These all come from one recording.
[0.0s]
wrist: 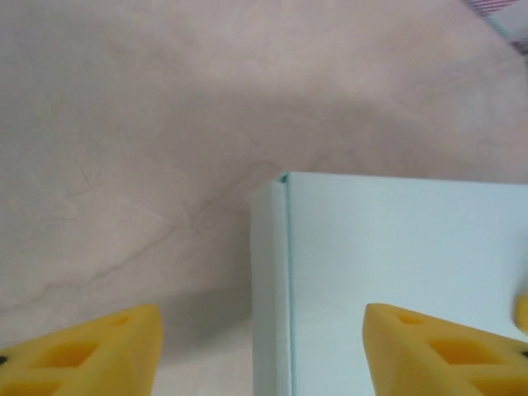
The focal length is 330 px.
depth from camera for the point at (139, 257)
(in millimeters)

159

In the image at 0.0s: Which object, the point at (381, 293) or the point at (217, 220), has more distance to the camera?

point at (217, 220)

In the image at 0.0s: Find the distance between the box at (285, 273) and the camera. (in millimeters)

128

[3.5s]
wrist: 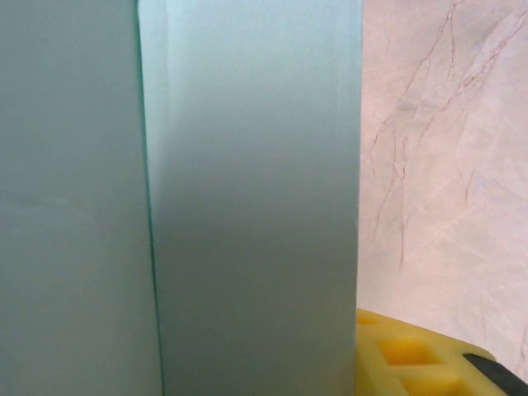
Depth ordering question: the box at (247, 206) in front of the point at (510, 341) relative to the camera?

yes

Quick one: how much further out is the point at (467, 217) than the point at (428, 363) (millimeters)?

115

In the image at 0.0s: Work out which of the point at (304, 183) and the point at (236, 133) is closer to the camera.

point at (304, 183)

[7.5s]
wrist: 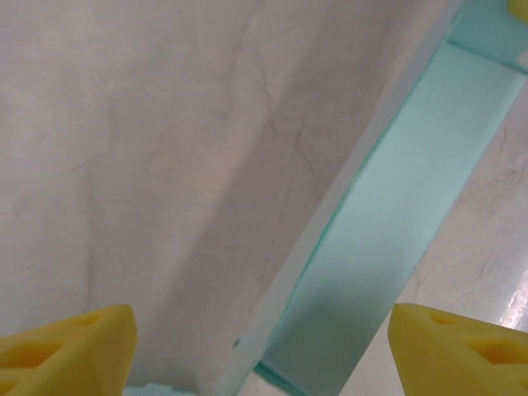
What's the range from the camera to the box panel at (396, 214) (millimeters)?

117

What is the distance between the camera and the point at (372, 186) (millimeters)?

117

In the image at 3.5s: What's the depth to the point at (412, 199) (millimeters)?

191

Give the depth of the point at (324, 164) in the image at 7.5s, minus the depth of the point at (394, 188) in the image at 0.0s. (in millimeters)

87

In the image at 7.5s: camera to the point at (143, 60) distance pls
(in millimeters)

294

